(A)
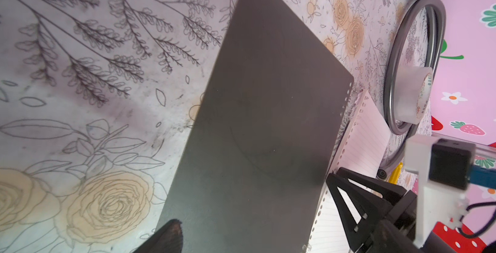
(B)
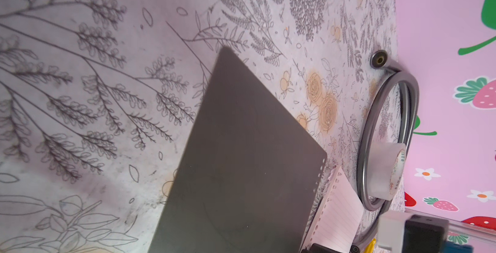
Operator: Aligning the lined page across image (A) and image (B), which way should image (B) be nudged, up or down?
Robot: up
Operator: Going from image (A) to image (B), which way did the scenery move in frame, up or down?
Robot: down
